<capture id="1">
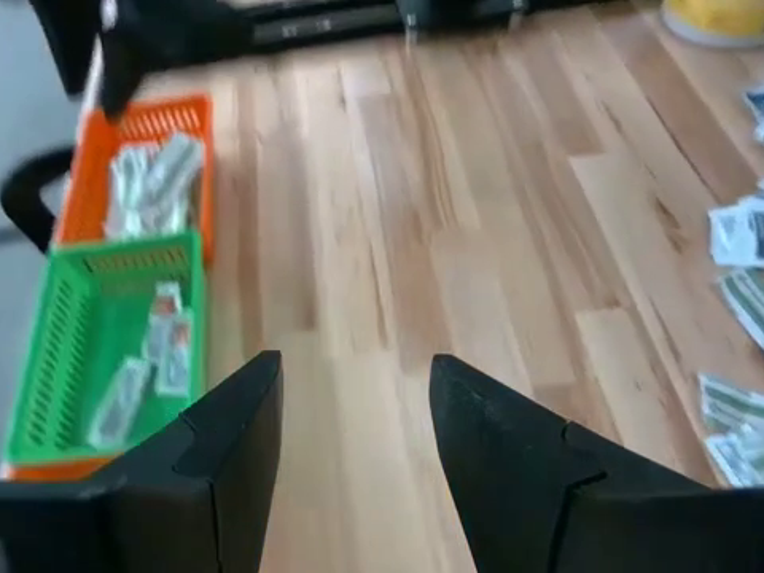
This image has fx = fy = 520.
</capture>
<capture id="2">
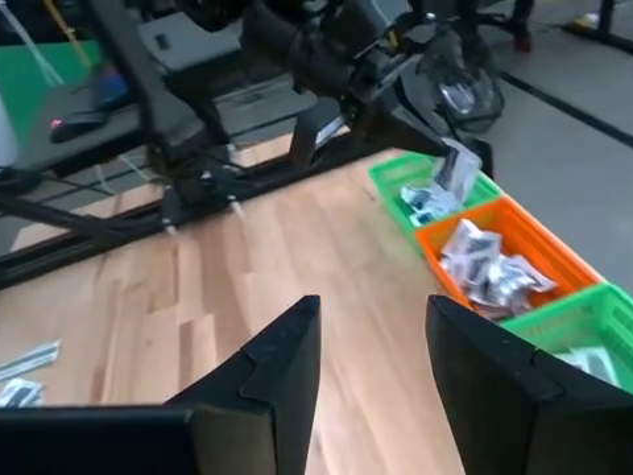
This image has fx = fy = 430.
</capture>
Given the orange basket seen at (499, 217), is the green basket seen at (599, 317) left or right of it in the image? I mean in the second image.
right

